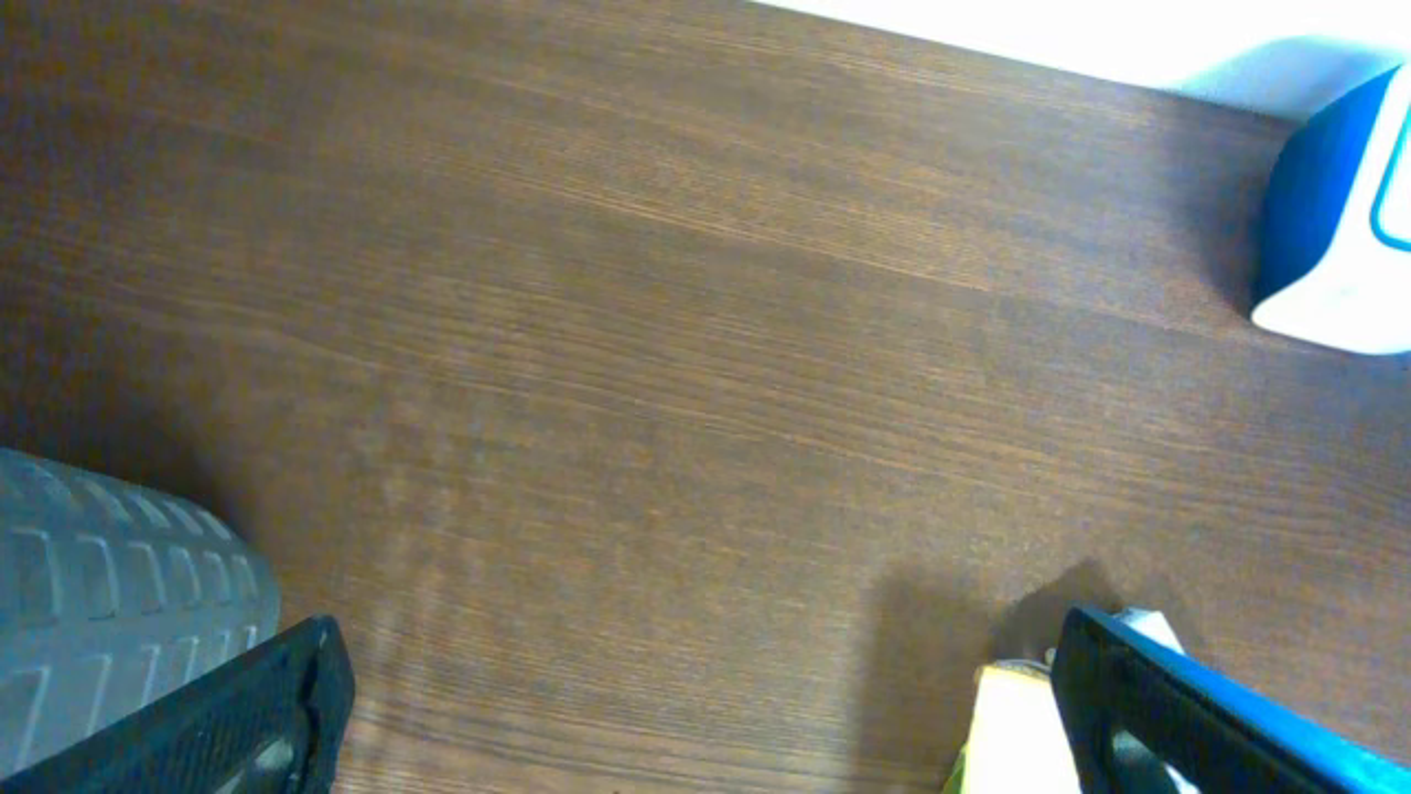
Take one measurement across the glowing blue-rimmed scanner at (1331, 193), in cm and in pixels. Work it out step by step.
Physical size ≈ 12.7 cm
Edge pixels: (1331, 104), (1331, 345)
Size in pixels = 345 - 104 = 241 px
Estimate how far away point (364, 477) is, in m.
0.340
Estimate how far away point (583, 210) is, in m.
0.380
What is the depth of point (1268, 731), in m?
0.065
